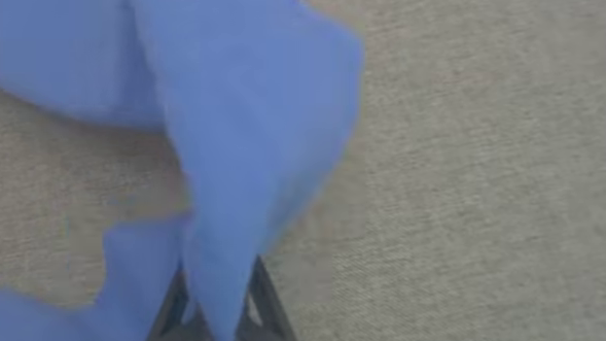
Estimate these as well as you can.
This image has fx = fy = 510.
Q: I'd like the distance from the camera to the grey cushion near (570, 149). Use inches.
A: Looks like 7 in.
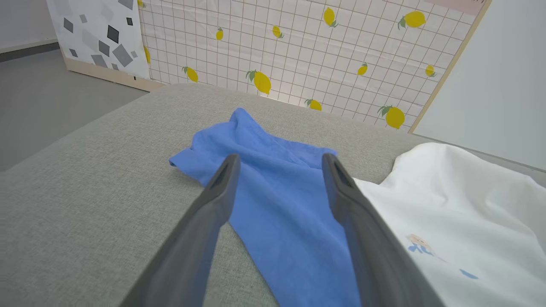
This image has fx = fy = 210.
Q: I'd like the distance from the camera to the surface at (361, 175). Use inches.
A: Looks like 10 in.
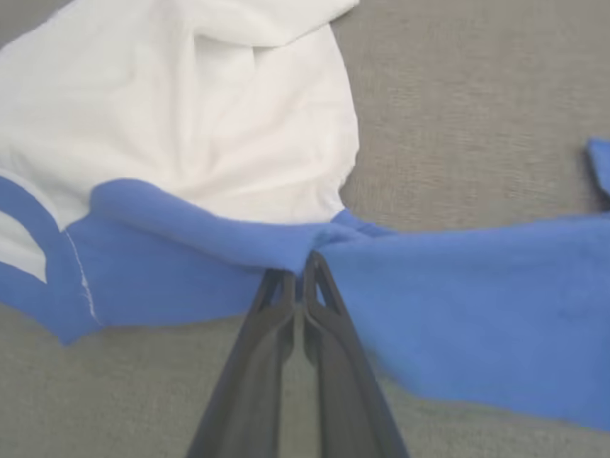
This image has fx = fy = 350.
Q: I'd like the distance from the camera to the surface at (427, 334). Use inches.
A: Looks like 7 in.
